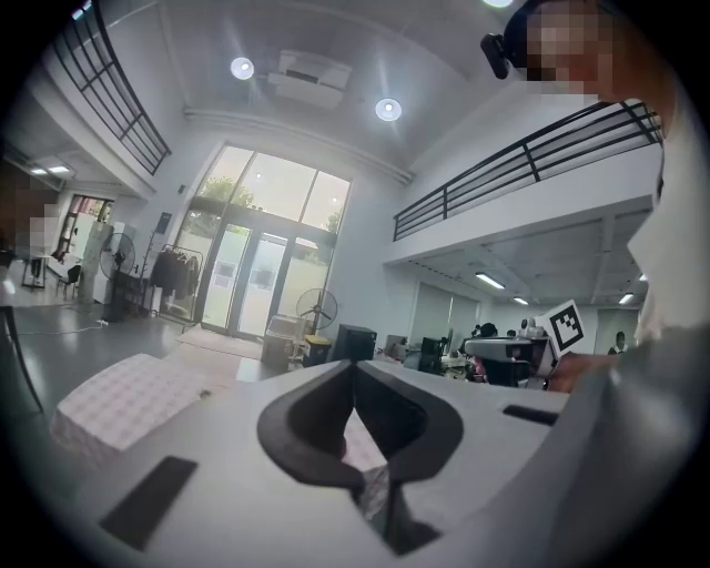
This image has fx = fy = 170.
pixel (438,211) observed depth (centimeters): 278.9
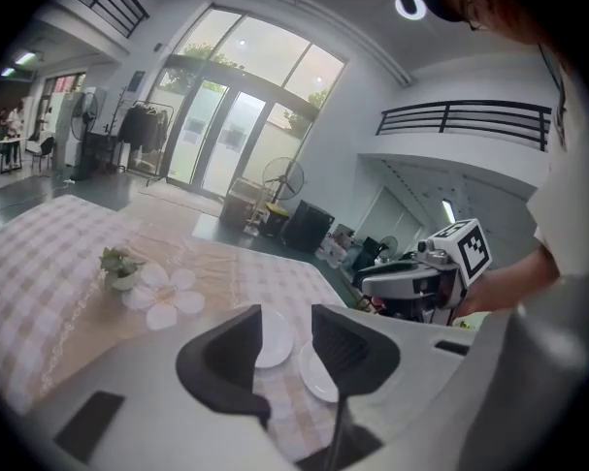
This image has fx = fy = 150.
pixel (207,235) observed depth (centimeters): 175.1
